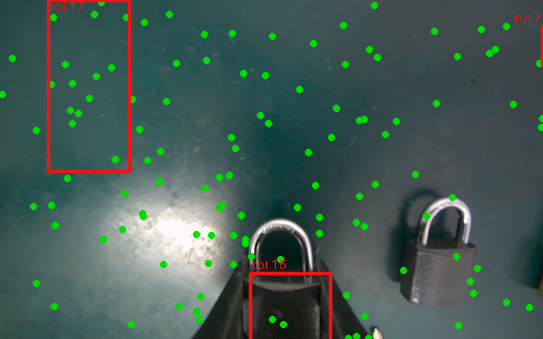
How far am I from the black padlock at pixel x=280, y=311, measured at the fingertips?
21 millimeters
